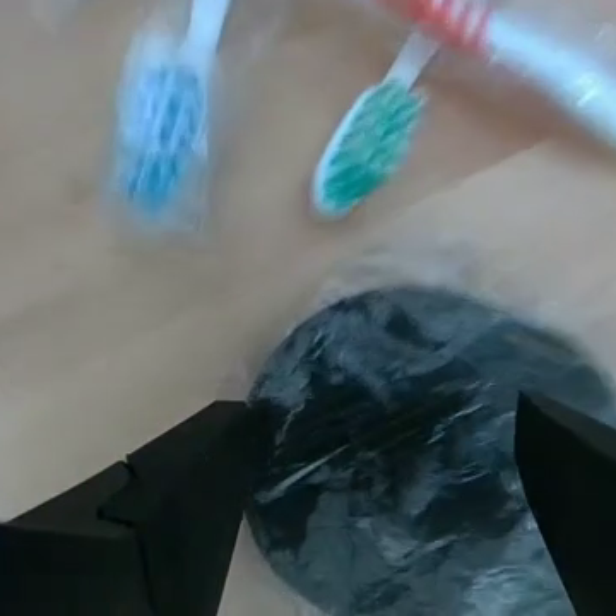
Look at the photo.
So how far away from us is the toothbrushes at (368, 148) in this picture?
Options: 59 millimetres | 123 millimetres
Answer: 123 millimetres
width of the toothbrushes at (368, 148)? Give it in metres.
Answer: 0.015 metres
